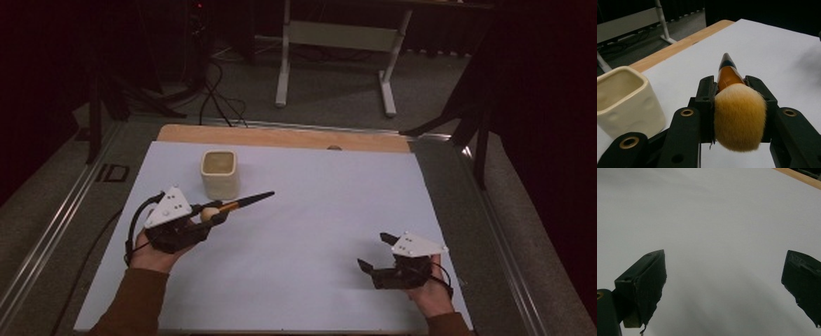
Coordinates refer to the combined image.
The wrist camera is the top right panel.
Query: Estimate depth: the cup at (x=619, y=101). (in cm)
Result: About 19.2 cm.
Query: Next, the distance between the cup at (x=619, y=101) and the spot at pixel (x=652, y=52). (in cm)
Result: 158.7 cm or so.
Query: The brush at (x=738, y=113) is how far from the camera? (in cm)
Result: About 7.1 cm from the camera.
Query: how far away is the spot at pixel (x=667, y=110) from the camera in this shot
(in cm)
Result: Its depth is about 31.2 cm.
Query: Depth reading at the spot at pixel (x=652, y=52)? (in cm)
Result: 165.7 cm from the camera.
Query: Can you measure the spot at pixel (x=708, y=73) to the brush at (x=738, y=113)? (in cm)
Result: ~32.3 cm
